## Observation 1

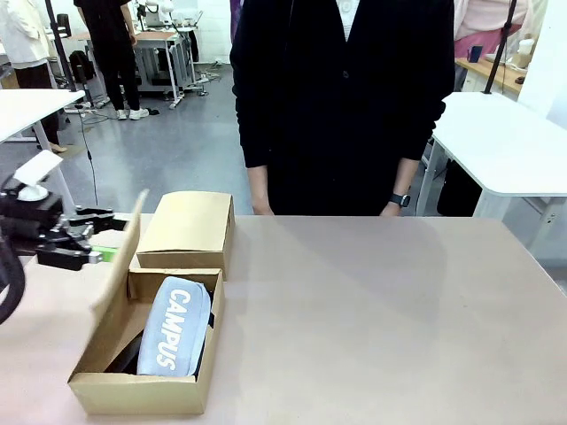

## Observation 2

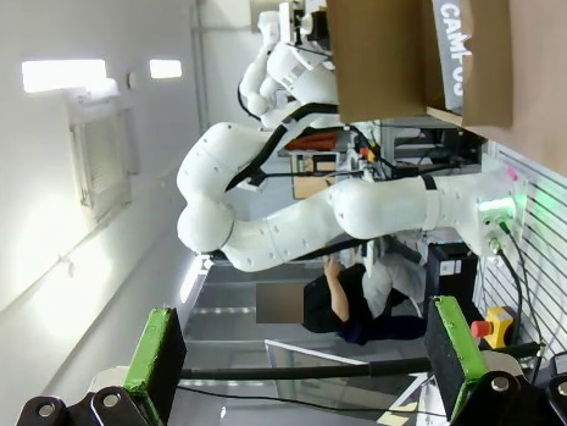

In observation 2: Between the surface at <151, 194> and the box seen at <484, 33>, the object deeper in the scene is the surface at <151, 194>.
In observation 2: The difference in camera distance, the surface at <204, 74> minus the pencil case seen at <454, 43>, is 483 cm.
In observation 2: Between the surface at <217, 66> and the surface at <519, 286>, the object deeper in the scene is the surface at <217, 66>.
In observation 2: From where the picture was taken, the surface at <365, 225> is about 87 cm away.
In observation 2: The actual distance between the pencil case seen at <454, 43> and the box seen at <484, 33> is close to 8 cm.
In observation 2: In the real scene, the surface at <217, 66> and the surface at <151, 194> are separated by 242 cm, point to point.
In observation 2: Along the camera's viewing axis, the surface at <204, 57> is 541 cm out.
